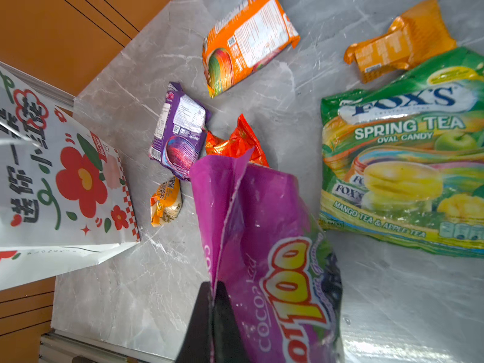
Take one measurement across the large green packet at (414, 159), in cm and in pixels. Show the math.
Physical size ≈ 15.4 cm
Opposite edges: (414, 68), (414, 247)
Size in the image = 247 - 68 = 179 px
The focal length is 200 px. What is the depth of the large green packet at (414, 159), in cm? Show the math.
Depth = focal length * physical size / size in the image = 200 * 15.4 / 179 = 17.2 cm
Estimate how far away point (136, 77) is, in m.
0.535
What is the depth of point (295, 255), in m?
0.116
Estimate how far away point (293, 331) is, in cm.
9.3
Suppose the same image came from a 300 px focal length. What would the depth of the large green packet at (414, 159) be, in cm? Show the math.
Depth = focal length * physical size / size in the image = 300 * 15.4 / 179 = 25.8 cm
